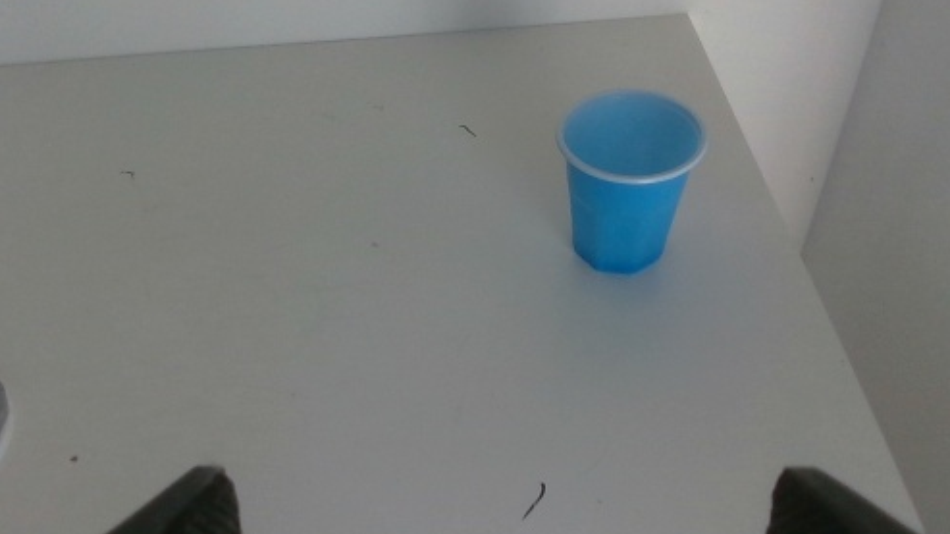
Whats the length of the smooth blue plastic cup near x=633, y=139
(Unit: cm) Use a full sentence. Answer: The longest measurement of the smooth blue plastic cup near x=633, y=139 is around 9.2 centimetres.
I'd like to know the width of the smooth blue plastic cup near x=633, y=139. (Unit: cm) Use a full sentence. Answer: Width-wise, the smooth blue plastic cup near x=633, y=139 comes in at 6.0 centimetres.
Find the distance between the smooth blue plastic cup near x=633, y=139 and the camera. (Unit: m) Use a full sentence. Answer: From where the picture was taken, the smooth blue plastic cup near x=633, y=139 is about 0.461 metres away.
